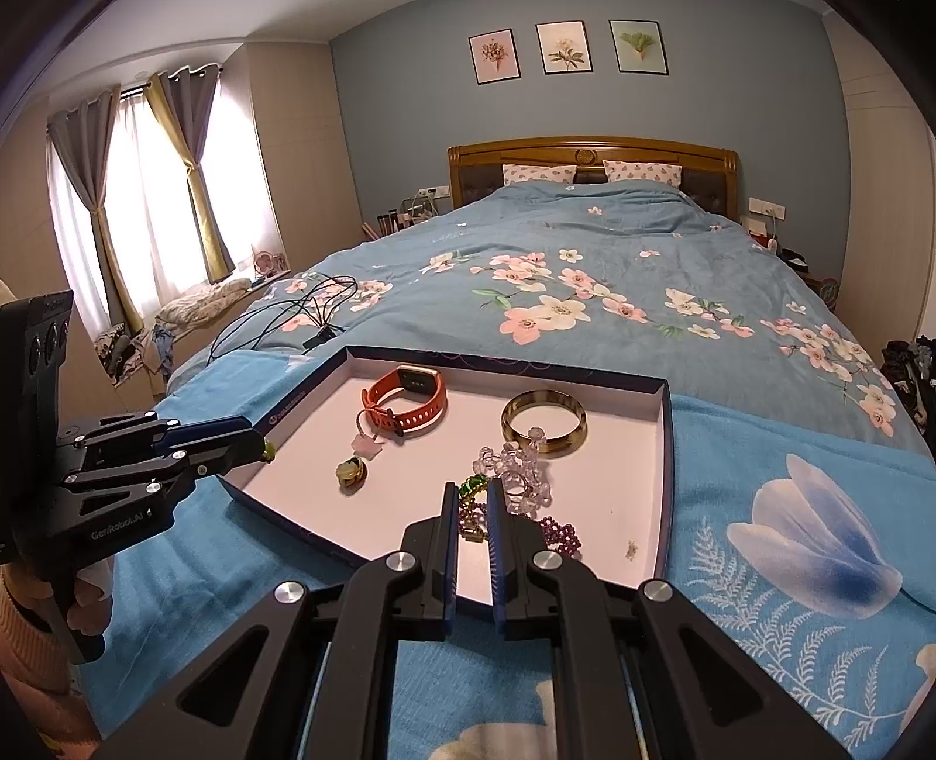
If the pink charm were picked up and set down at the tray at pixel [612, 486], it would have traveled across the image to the right.
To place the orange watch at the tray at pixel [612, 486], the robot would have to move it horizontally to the right in the image.
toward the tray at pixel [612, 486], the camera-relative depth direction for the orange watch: closer
